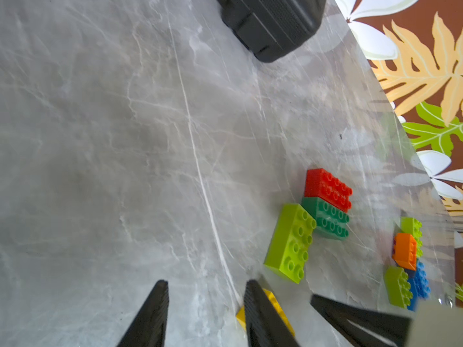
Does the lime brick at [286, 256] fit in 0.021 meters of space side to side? no
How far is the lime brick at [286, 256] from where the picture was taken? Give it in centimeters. 20.2 centimeters
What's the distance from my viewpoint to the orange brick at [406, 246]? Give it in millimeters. 372 millimeters
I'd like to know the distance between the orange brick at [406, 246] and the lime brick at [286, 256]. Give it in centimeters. 31.9 centimeters
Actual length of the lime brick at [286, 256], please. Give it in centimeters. 6.4 centimeters
